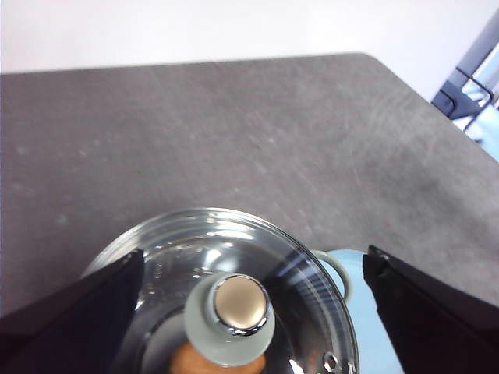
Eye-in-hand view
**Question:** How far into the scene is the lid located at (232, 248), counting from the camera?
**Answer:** The depth is 37.5 centimeters.

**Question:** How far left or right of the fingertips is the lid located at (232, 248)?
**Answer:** 2.4 centimeters to the left to line up with the lid located at (232, 248).

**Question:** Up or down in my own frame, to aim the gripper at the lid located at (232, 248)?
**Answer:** In the gripper frame, the vertical direction toward the lid located at (232, 248) is down.

